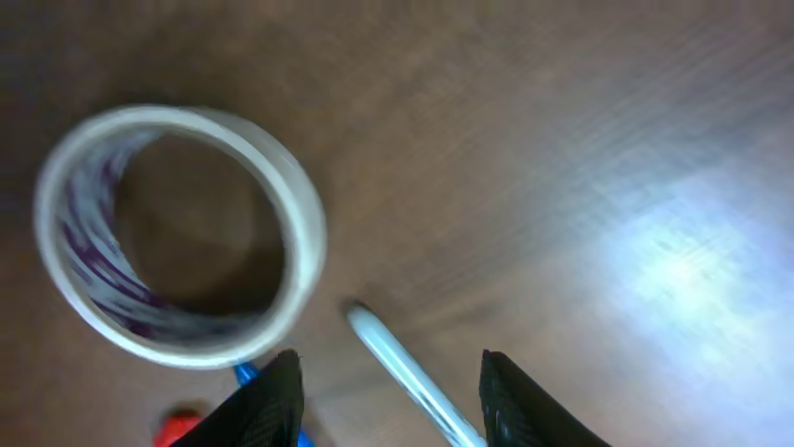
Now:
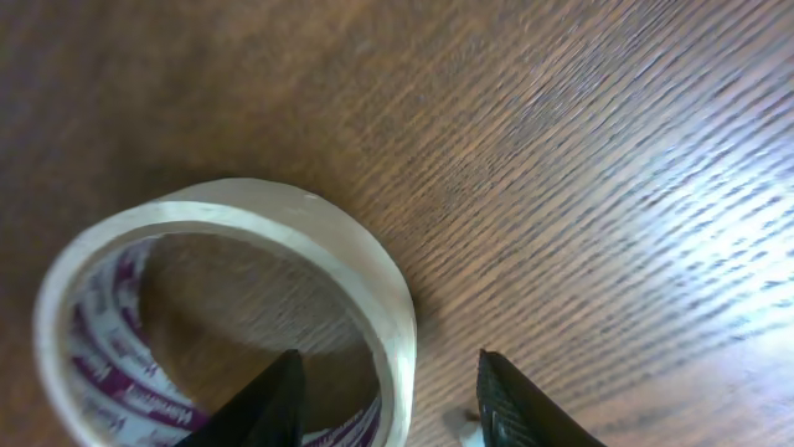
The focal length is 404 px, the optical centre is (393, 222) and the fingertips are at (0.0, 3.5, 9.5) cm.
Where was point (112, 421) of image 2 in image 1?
[85, 278]
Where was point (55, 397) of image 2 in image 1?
[46, 253]
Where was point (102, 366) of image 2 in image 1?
[83, 241]
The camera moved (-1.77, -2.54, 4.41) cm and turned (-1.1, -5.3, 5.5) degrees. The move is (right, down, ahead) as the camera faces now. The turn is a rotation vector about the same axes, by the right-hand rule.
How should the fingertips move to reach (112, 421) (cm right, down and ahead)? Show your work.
Match in image 1: (85, 278)
Lens distortion: small
With the camera's turn undone = (85, 278) rotated by (1.1, 5.3, -5.5) degrees = (147, 293)
Parallax in y = 293 - 421 = -128 px
Pixels from centre = 293 - 222 = 71 px
Depth = (focal length * move down - pixels from centre * move ahead) / parallax = (404 * (-2.54) - 71 * 4.41) / (-128) = (-1026.16 - 313.11) / (-128) = -1339.27 / (-128) = 10.5 cm
Right of the camera ~ -7.4 cm
Down from the camera ~ 5.3 cm
From the fingertips = (right, down, depth) - fingertips = (-7.4, 5.3, 10.5) - (0.0, 3.5, 9.5) = (-7.4, 1.8, 1.0) cm
Between the fingers? no
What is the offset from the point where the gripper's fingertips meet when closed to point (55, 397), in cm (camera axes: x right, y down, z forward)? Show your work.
Match in image 1: (46, 253)
Lens distortion: small
With the camera's turn undone = (46, 253) rotated by (1.1, 5.3, -5.5) degrees = (111, 272)
Parallax in y = 272 - 397 = -125 px
Pixels from centre = 272 - 222 = 50 px
Depth = (focal length * move down - pixels from centre * move ahead) / parallax = (404 * (-2.54) - 50 * 4.41) / (-125) = (-1026.16 - 220.5) / (-125) = -1246.66 / (-125) = 10.0 cm
Right of the camera ~ -8.5 cm
Down from the camera ~ 4.4 cm
From the fingertips = (right, down, depth) - fingertips = (-8.5, 4.4, 10.0) - (0.0, 3.5, 9.5) = (-8.5, 0.9, 0.5) cm
Between the fingers? no
